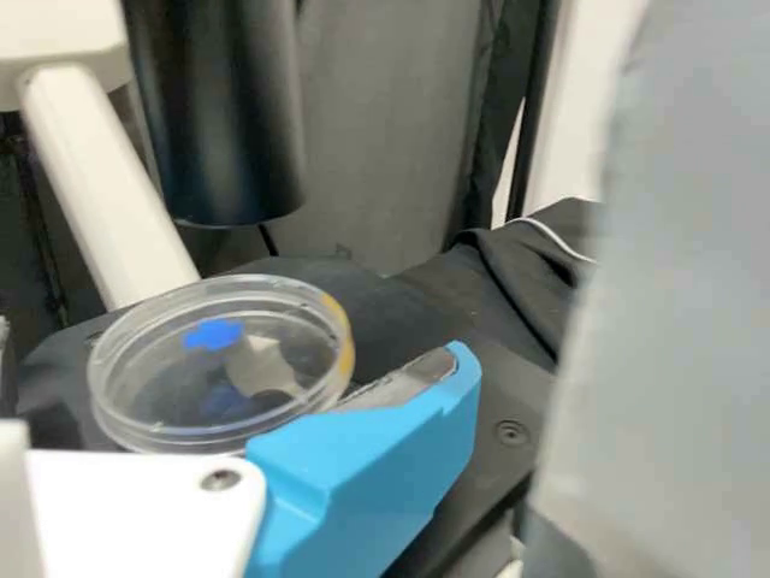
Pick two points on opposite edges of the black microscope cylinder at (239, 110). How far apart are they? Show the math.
Real size ≈ 4.2 cm
Edge pixels: (145, 116), (300, 107)
Apparent size = sqrt((300 - 145)^2 + (116 - 107)^2) = 155 px
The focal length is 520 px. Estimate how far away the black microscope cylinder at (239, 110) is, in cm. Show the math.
Distance from the camera = focal length * real size / apparent size = 520 * 4.2 / 155 = 14.1 cm
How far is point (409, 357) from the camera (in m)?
0.228
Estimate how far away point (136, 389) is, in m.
0.191
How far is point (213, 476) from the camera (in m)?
0.068
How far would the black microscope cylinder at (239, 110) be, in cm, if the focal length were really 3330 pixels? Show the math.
Distance from the camera = focal length * real size / apparent size = 3330 * 4.2 / 155 = 90.2 cm
